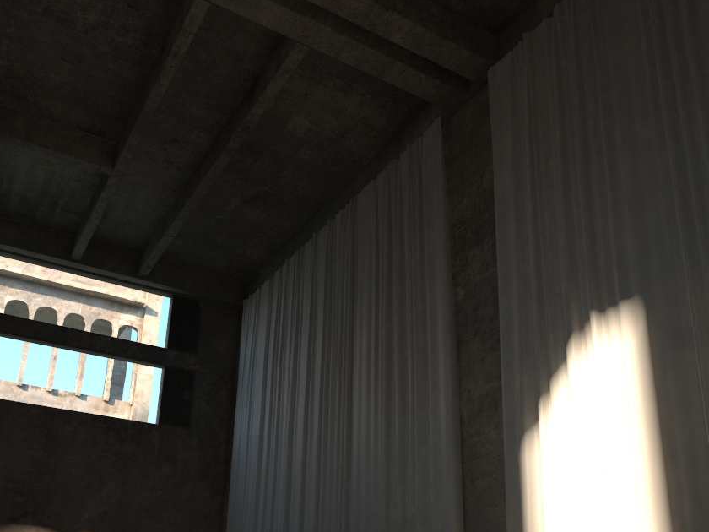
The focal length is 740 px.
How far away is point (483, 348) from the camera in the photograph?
940 centimetres

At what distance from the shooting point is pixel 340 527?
1090 centimetres

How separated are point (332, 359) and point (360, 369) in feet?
3.45

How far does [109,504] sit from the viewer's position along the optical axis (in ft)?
48.1

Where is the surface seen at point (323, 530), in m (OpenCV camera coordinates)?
(-0.50, 4.19, 11.36)

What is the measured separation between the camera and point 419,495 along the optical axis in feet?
30.6

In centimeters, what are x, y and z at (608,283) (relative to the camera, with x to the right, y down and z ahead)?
(260, 18, 764)

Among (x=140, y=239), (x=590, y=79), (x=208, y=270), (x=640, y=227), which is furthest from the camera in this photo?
(x=208, y=270)

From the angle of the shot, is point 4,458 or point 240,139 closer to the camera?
point 240,139

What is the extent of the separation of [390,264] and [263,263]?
6030 millimetres

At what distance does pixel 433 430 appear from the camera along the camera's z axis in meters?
9.51

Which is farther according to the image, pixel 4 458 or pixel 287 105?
pixel 4 458

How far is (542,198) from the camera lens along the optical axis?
896 cm

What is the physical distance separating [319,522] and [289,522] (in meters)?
1.31

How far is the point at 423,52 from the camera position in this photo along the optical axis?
35.2ft

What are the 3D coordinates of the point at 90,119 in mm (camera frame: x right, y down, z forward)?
(-4410, -2406, 12993)

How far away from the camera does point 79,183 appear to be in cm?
1463

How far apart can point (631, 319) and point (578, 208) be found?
5.46ft

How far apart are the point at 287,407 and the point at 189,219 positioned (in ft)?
15.0

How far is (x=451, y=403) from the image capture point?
30.9 ft

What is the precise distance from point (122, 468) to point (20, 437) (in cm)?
206

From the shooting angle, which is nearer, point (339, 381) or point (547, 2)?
point (547, 2)

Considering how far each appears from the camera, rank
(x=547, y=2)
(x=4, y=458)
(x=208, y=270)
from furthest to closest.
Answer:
(x=208, y=270) → (x=4, y=458) → (x=547, y=2)
